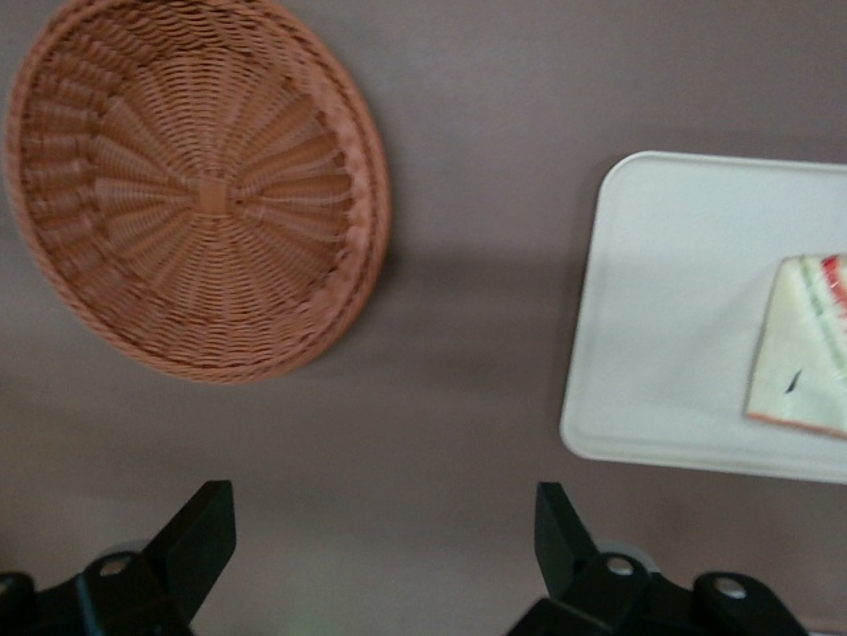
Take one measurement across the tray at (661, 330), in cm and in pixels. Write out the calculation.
True span ≈ 27.1 cm
Edge pixels: (702, 468), (728, 158)
Span in pixels = sqrt((728 - 702)^2 + (468 - 158)^2) = 311 px
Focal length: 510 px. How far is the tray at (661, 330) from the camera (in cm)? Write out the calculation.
Distance from the camera = focal length * true span / span in pixels = 510 * 27.1 / 311 = 44.4 cm
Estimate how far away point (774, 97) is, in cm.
37.4
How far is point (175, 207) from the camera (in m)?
0.425
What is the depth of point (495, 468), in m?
0.488
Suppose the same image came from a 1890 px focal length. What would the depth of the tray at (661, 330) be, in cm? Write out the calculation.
Distance from the camera = focal length * true span / span in pixels = 1890 * 27.1 / 311 = 164.7 cm
